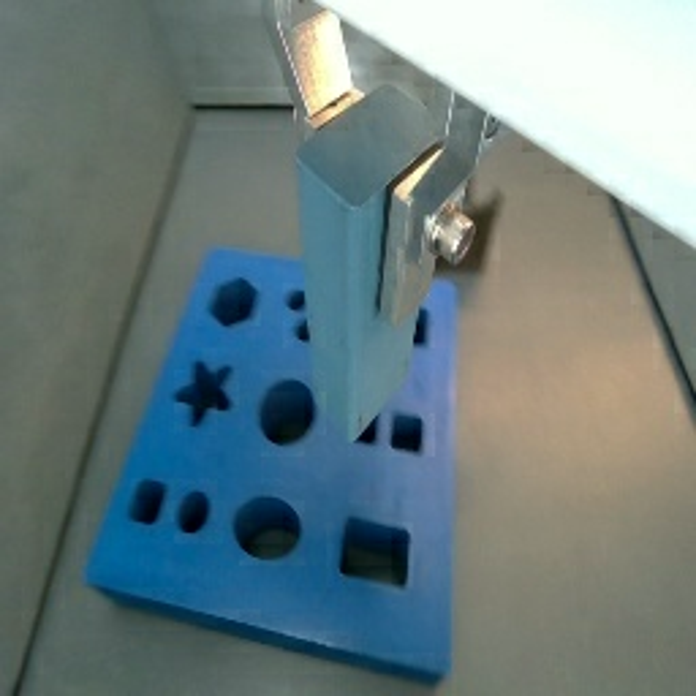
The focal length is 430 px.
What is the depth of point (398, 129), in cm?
13.4
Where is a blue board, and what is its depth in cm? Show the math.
Location: (237, 507)
Opposite edges: (147, 413), (453, 485)
Size in the image = √((453 - 147)² + (485 - 413)²) = 314 px
Physical size ≈ 22.5 cm
Distance from the camera = focal length × physical size / size in the image = 430 × 22.5 / 314 = 30.8 cm
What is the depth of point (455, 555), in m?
0.314
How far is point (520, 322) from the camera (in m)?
0.412
